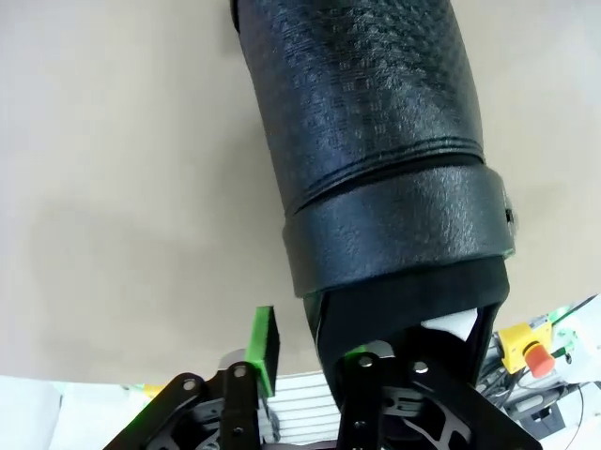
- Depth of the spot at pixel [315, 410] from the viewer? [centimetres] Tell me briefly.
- It's 49.4 centimeters away.
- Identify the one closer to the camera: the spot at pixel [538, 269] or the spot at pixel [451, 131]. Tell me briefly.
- The closer one is the spot at pixel [451, 131].
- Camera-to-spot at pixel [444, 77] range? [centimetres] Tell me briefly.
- 8.3 centimeters from the camera.
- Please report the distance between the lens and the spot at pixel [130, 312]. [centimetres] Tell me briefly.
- It's roughly 19.7 centimeters from the lens.
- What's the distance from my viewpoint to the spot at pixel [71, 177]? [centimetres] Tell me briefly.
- Close to 15.0 centimeters.
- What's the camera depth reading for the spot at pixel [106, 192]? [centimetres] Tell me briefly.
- It's roughly 15.7 centimeters from the lens.
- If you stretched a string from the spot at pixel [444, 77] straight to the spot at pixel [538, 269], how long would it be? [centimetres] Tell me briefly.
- Roughly 19.2 centimeters in a straight line.
